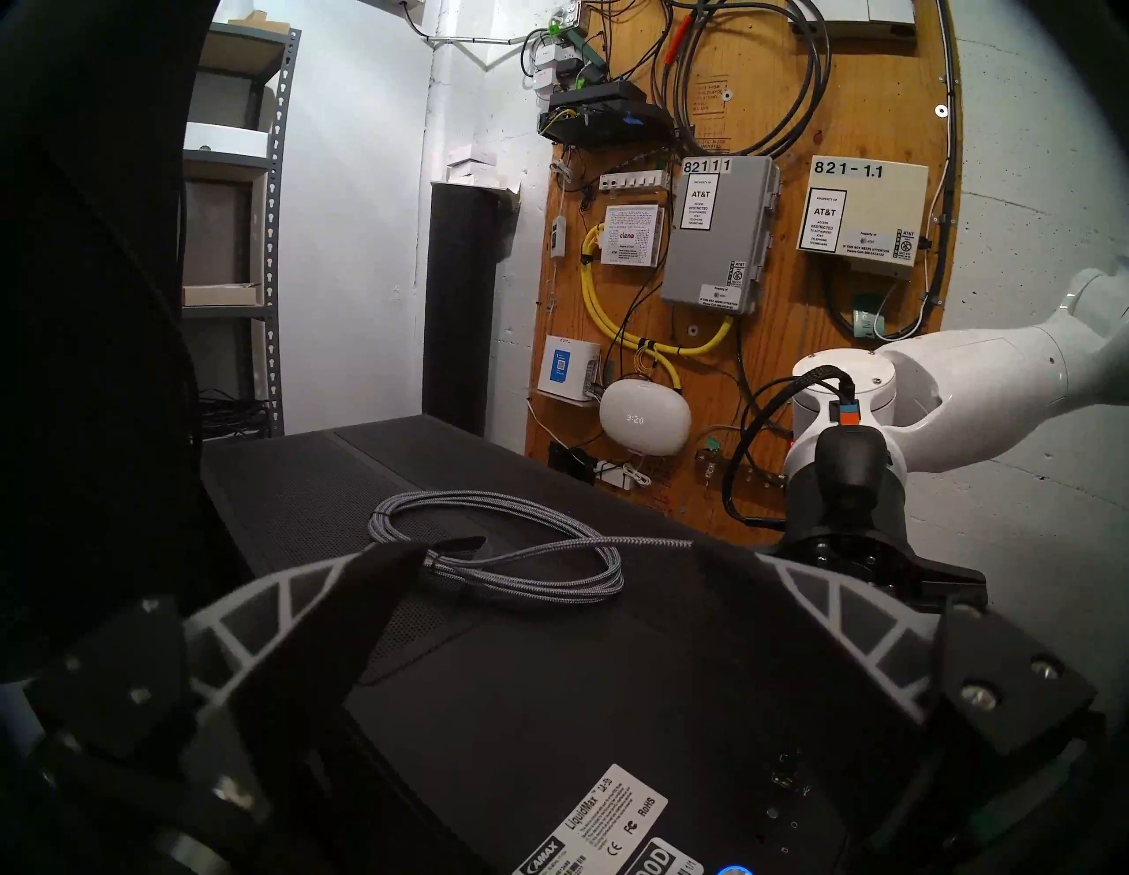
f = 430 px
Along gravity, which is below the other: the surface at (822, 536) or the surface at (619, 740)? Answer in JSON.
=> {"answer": "surface at (619, 740)"}
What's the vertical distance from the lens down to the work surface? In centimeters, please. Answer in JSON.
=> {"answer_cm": 19.7}
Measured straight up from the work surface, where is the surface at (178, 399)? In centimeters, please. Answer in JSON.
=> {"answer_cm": 11.9}
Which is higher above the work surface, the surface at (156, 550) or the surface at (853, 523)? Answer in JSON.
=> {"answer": "surface at (853, 523)"}
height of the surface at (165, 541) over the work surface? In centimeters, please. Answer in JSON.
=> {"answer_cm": 2.9}
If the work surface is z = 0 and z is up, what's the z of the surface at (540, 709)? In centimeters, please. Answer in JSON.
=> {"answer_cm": 0.0}
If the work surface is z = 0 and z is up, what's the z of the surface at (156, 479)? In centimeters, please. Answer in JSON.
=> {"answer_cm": 7.1}
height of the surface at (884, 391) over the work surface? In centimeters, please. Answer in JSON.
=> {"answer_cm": 17.3}
